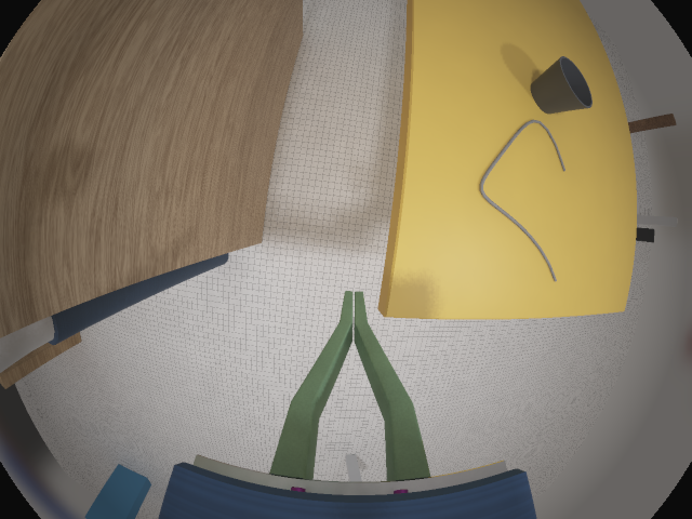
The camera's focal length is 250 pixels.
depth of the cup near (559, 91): 7.2 in
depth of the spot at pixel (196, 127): 12.8 in
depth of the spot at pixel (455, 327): 48.6 in
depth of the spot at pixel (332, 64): 38.6 in
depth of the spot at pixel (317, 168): 41.2 in
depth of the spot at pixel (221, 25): 10.2 in
